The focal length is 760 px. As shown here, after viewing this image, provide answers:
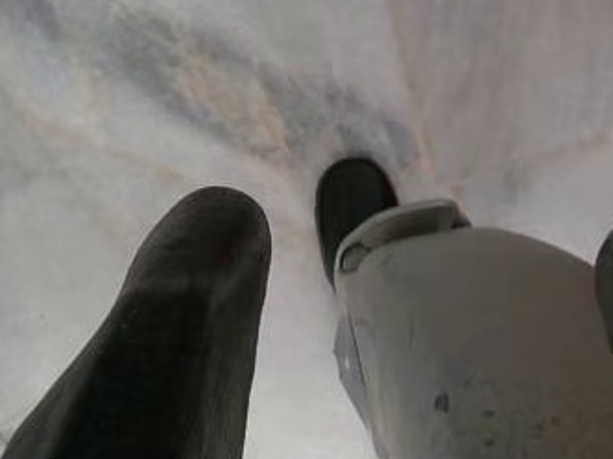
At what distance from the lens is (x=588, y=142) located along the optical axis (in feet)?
1.942

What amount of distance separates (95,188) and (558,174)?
14.78 inches

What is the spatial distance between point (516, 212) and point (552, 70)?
0.119m

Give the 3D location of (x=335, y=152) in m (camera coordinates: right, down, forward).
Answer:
(0.024, -0.062, 0.604)

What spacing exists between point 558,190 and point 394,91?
0.518ft

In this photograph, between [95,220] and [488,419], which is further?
[95,220]

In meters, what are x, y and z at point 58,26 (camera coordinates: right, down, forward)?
(-0.193, -0.160, 0.603)

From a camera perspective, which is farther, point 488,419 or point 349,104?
point 349,104

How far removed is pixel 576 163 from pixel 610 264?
0.534 meters

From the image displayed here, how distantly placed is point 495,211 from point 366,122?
12.8 centimetres

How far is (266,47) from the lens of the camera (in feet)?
1.953

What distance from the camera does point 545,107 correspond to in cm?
59.0

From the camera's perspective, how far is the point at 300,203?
0.612 m

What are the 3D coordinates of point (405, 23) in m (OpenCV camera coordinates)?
(0.079, -0.164, 0.586)

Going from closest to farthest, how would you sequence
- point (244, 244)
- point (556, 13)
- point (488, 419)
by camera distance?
point (244, 244), point (488, 419), point (556, 13)

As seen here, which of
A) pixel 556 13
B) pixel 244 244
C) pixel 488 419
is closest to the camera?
pixel 244 244

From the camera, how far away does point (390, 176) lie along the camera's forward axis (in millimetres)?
604

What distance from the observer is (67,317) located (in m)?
0.638

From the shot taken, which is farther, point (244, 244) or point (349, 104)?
point (349, 104)

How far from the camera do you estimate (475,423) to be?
0.410ft

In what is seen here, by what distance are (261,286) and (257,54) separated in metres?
0.520

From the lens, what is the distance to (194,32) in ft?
1.959

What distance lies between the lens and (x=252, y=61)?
59.8 cm
